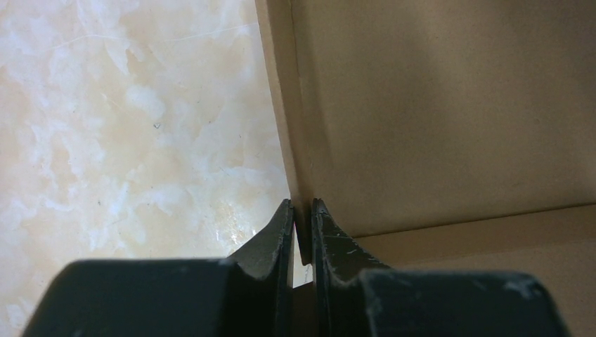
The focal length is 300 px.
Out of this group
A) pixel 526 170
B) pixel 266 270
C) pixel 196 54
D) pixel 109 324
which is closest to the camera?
pixel 109 324

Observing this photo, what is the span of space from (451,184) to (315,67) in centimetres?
8.8

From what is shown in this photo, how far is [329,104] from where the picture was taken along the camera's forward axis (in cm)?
15.3

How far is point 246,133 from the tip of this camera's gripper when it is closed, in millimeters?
53

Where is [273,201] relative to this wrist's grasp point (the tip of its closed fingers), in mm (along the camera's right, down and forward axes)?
(-17, -1, 21)

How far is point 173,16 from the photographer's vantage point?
16.6 centimetres

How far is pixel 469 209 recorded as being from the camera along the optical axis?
0.14 m

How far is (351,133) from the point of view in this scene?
0.500 ft

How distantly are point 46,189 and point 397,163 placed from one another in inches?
8.47

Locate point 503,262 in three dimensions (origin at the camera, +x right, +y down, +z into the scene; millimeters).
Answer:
(93, 43, 139)

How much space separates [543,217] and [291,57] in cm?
13.9

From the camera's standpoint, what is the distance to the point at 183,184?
0.18m

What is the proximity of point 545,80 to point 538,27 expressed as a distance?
23mm

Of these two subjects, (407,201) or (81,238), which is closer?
(407,201)

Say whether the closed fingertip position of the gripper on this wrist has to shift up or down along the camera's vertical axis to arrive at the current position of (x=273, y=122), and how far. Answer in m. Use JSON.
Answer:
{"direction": "up", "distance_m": 0.044}

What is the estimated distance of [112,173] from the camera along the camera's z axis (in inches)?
7.22

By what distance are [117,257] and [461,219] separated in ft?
0.66

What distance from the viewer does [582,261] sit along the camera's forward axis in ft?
0.43

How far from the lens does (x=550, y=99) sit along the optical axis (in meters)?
0.13

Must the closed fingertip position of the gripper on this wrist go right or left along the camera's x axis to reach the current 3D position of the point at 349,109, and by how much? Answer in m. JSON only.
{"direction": "right", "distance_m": 0.023}

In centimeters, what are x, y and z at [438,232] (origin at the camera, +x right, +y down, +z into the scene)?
(6.6, 3.1, 14.7)

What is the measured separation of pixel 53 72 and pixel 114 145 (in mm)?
59

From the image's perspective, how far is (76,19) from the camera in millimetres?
175

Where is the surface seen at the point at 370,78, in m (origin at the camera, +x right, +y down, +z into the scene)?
(0.032, -0.043, 0.147)

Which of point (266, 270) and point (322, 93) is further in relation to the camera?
point (322, 93)

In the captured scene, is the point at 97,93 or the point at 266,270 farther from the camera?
the point at 97,93

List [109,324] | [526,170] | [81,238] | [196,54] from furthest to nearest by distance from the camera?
1. [81,238]
2. [196,54]
3. [526,170]
4. [109,324]
